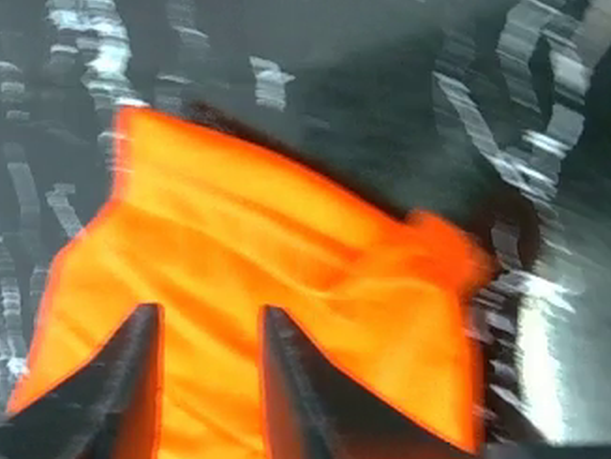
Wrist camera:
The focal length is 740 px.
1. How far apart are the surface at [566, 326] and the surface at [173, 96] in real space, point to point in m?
0.155
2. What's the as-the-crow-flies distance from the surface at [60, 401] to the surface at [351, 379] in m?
0.040
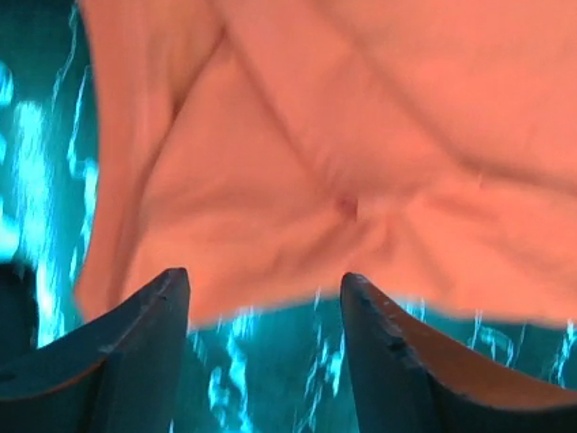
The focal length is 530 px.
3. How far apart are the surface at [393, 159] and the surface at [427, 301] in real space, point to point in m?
0.100
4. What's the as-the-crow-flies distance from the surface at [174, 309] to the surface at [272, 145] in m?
0.182
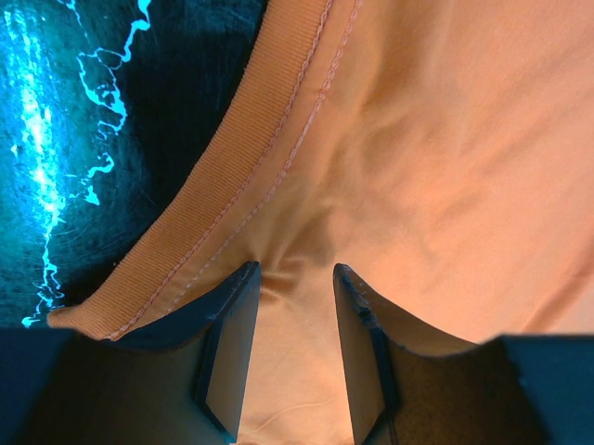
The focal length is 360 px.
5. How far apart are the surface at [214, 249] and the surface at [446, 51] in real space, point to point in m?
0.108
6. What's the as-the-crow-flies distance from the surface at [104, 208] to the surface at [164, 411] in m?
0.079
